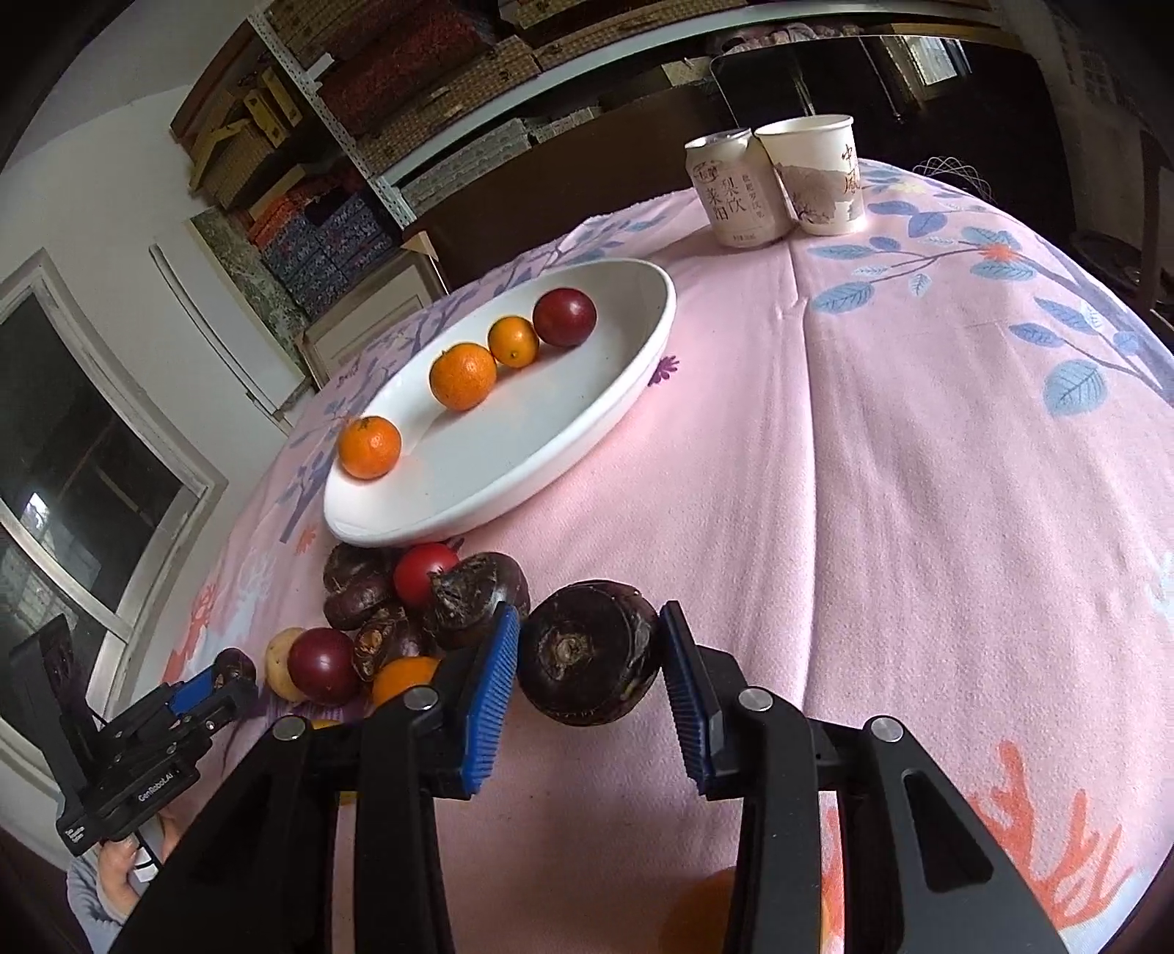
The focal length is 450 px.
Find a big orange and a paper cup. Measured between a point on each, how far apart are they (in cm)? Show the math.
Big orange: at (462, 376), depth ≈ 27.2 cm
Paper cup: at (813, 150), depth ≈ 19.7 cm
Gap across the image ≈ 26.5 cm
Depth gap = 27.2 − 19.7 = 7.5 cm
Straight-line distance = √(gap across the image² + depth gap²) = √(26.5² + 7.5²) = 27.5 cm
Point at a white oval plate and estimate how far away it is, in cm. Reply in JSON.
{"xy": [467, 468], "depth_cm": 24.9}
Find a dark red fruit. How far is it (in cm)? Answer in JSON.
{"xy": [564, 312], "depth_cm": 26.2}
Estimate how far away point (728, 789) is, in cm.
6.3
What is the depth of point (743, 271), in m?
0.265
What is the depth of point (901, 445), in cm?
13.3
